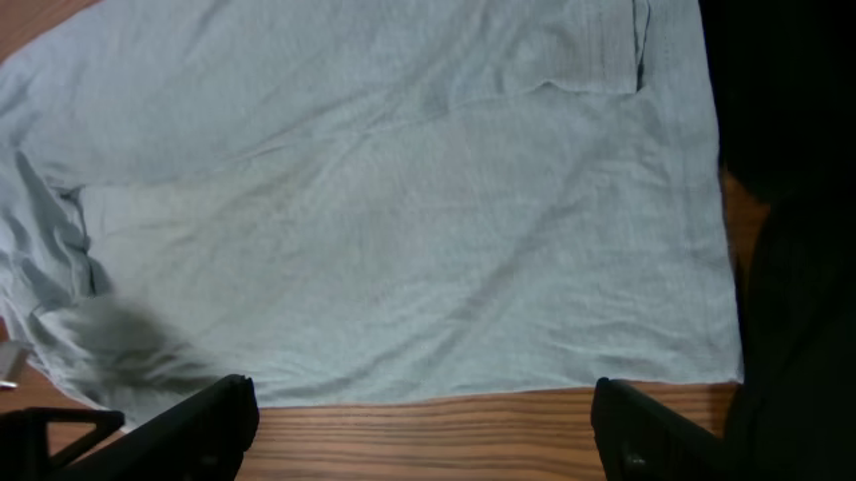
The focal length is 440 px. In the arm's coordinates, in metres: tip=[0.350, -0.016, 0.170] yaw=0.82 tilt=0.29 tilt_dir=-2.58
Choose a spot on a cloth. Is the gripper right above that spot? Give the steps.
Cloth: pixel (376, 193)
Where the gripper would land: (509, 195)
Gap right in the picture ≈ -0.087 m
Gap up in the picture ≈ -0.005 m
Picture right, in the arm's axes = (cos(yaw), sin(yaw)) = (cos(0.82), sin(0.82)) = (0.682, 0.731)
Picture up, in the arm's axes = (-sin(yaw), cos(yaw)) = (-0.731, 0.682)
Move = gap right · picture right + gap up · picture up = -0.087 · (0.682, 0.731) + (-0.005) · (-0.731, 0.682) = (-0.056, -0.067) m
Target = tip + move = (0.350, -0.016) + (-0.056, -0.067) = (0.294, -0.083) m
Distance to move = √((-0.056)² + (-0.067)²) = 0.087 m
Lined up (within 0.02 m)? 0.087 ≥ 0.02, so no
